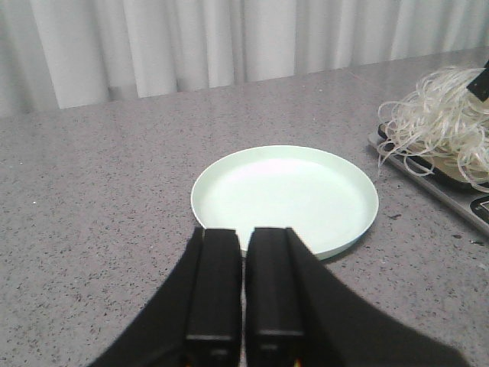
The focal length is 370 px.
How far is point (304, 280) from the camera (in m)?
0.08
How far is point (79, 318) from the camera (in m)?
0.28
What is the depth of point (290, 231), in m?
0.11
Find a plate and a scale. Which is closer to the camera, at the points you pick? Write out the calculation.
Plate: at (304, 189), depth ≈ 40.2 cm
Scale: at (469, 202), depth ≈ 34.6 cm
Comparison: 34.6 < 40.2
Closer: scale
